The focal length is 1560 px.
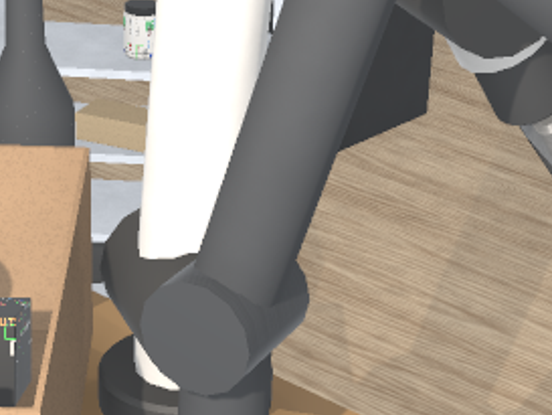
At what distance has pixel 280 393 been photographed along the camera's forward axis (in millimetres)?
1265

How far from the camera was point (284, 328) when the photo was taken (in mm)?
1032

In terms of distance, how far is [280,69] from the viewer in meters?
0.920

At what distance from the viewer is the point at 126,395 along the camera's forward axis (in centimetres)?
118.8

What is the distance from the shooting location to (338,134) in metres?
0.946
